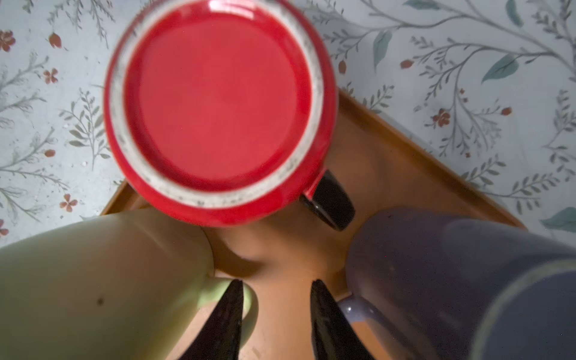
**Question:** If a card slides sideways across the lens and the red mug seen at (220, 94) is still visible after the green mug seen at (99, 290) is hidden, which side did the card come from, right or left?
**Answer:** left

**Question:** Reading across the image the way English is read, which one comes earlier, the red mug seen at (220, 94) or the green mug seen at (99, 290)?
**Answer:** the green mug

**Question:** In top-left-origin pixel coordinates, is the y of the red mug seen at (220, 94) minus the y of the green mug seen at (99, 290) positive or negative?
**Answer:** negative

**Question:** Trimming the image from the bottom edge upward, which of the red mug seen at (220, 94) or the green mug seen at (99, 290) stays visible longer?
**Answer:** the red mug

